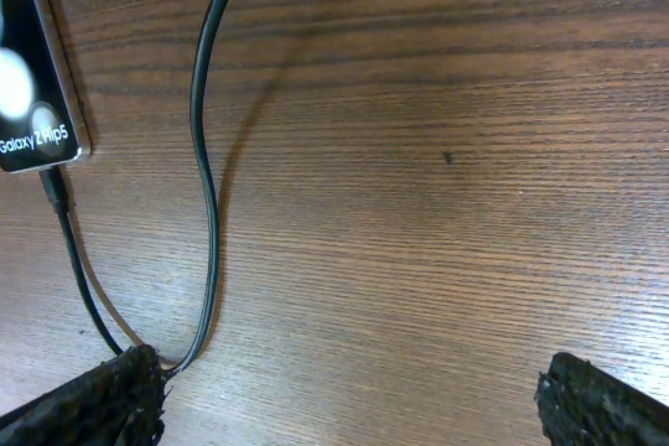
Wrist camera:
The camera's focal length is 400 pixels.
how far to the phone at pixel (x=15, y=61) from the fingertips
About 235 mm.

